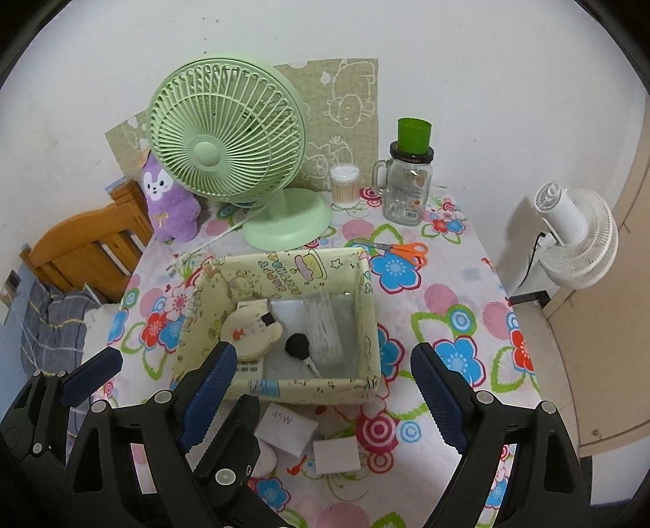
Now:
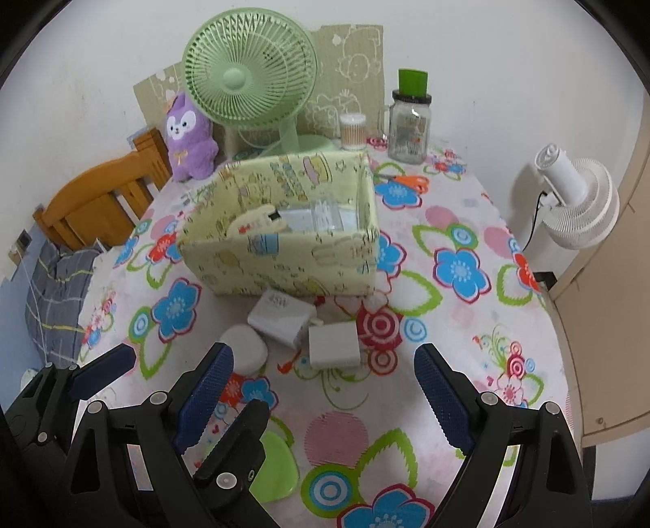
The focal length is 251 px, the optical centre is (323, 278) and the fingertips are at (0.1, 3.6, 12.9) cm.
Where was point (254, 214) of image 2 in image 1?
[246, 314]
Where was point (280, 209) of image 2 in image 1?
[272, 300]
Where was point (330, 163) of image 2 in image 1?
[324, 261]
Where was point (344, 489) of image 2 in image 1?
out of view
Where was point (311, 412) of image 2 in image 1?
[319, 504]
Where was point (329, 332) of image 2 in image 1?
[332, 448]
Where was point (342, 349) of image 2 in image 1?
[344, 463]
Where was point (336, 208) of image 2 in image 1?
[332, 309]
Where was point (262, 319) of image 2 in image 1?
[268, 433]
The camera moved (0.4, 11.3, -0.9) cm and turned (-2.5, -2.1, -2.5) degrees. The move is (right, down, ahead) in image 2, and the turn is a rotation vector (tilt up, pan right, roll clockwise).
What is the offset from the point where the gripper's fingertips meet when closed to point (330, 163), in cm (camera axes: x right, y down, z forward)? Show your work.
Match in image 1: (324, 261)
Lens distortion: too large to triangulate
Depth ≈ 29.1 cm
Right of the camera ≈ 0.9 cm
Down from the camera ≈ -14.4 cm
From the fingertips = (right, down, depth) − fingertips = (0.9, -14.4, 29.1) − (0.1, 3.6, 12.9) = (0.8, -18.0, 16.2) cm
Would closing now pinch that exact spot? no
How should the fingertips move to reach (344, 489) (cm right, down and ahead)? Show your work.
Match in image 1: out of view, so can't triangulate
Depth ≈ 16.0 cm
Right of the camera ≈ 1.9 cm
Down from the camera ≈ 18.4 cm
From the fingertips = (right, down, depth) − fingertips = (1.9, 18.4, 16.0) − (0.1, 3.6, 12.9) = (1.8, 14.8, 3.1) cm
Would closing now pinch that exact spot? no
